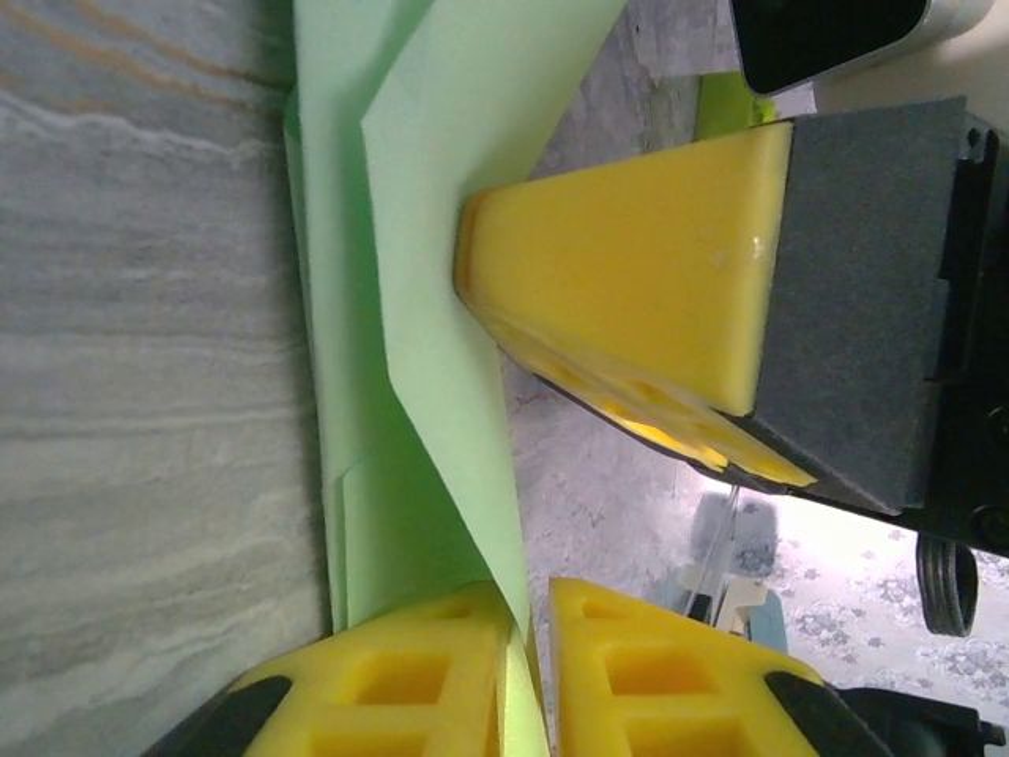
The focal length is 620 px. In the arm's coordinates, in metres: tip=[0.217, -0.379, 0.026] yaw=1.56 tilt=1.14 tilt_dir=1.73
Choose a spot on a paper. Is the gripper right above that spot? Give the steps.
Paper: pixel (475, 95)
Where the gripper would land: (434, 585)
Gap right in the image ≈ 0.004 m
Gap up in the image ≈ 0.072 m
Image right, in the arm's axes = (cos(yaw), sin(yaw)) = (cos(1.56), sin(1.56)) = (0.011, 1.000)
Image up, in the arm's axes = (-sin(yaw), cos(yaw)) = (-1.000, 0.011)
Move = gap right × image right + gap up × image up = 0.004 × (0.011, 1.000) + 0.072 × (-1.000, 0.011) = (-0.072, 0.005) m
Goal = tip + move = (0.217, -0.379) + (-0.072, 0.005) = (0.145, -0.374) m
Length of the move = √((-0.072)² + 0.005²) = 0.072 m
Lined up (within 0.02 m)? 0.072 ≥ 0.02, so no
